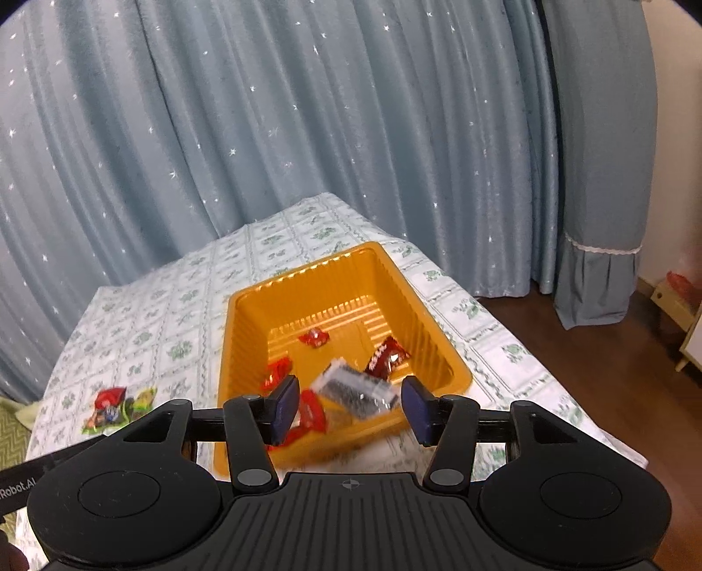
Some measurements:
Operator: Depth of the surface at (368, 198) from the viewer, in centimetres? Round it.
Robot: About 101 centimetres
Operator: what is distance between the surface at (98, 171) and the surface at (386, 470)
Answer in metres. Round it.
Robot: About 0.98 metres
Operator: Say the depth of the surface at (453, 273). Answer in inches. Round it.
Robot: About 48 inches
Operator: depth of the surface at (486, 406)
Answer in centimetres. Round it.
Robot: About 27 centimetres
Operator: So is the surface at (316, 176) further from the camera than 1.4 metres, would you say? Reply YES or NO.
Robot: NO
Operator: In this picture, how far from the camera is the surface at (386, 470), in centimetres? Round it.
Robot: About 25 centimetres
